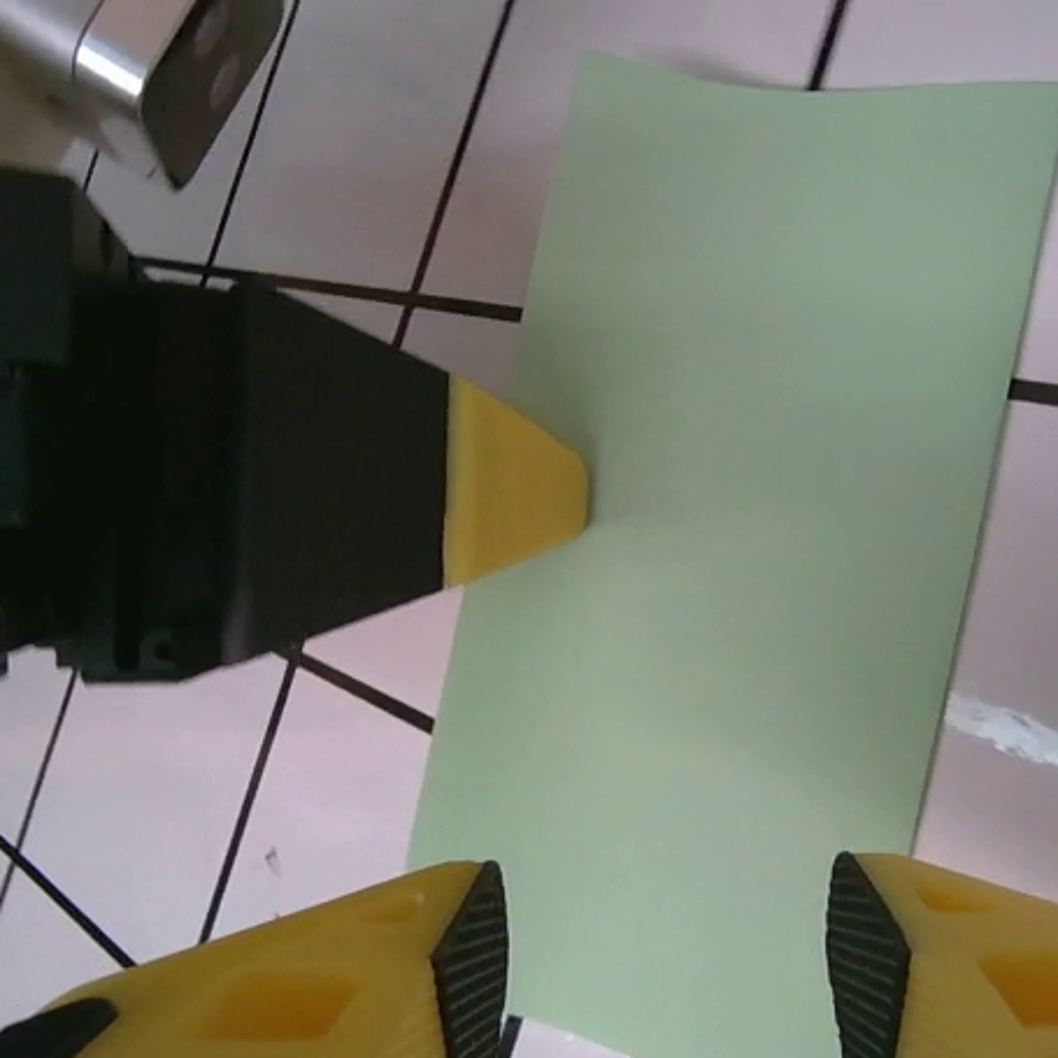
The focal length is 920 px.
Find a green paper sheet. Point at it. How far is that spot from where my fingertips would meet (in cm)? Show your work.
Where the fingertips would meet: pixel (668, 907), depth: about 9.3 cm
Green paper sheet: pixel (780, 284), depth: about 18.9 cm
Ahead = object depth - fingertip depth = 18.9 - 9.3 = 9.6 cm
Right of the fingertips: about 2.5 cm
Down from the fingertips: about -9.3 cm
Straight-line distance = sqrt(ahead^2 + right^2 + down^2) = sqrt(9.6^2 + 2.5^2 + (-9.3)^2) = 13.6 cm
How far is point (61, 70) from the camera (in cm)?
13.0
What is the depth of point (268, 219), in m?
0.286
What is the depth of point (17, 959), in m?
0.288
